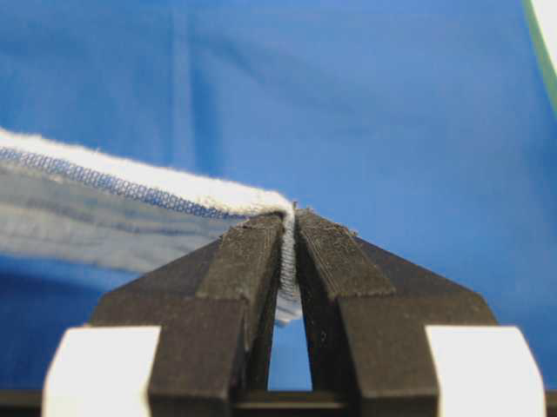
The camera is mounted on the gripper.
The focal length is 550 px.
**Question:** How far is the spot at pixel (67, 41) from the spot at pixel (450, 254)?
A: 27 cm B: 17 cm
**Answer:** A: 27 cm

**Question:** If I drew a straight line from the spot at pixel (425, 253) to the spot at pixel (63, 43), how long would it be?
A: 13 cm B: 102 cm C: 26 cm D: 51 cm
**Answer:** C: 26 cm

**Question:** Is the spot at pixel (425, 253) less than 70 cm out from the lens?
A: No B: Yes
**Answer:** B: Yes

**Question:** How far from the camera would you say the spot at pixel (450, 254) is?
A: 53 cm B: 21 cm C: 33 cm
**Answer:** C: 33 cm

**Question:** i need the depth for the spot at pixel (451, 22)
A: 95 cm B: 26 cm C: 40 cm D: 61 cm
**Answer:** C: 40 cm

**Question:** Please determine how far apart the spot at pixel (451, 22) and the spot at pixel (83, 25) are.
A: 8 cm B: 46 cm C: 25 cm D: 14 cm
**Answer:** C: 25 cm

